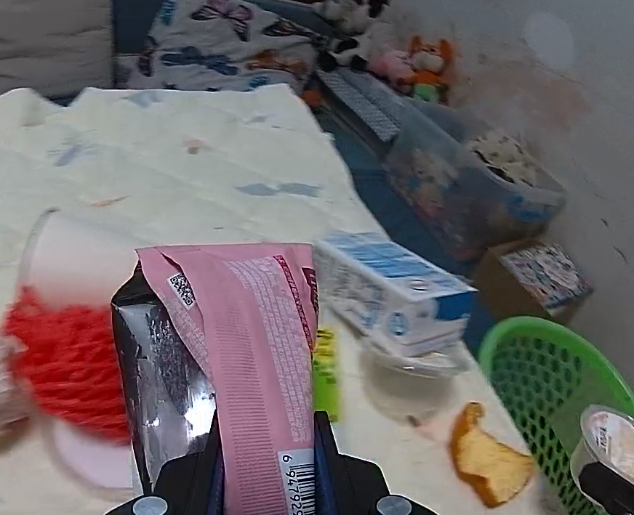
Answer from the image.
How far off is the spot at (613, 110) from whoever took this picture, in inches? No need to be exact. 35in
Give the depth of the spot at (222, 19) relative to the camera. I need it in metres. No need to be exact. 1.34m
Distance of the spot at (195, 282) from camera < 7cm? No
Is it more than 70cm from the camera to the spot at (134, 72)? Yes
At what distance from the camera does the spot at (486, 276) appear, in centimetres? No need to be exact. 93cm
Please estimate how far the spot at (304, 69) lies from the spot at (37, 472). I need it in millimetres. 1565mm
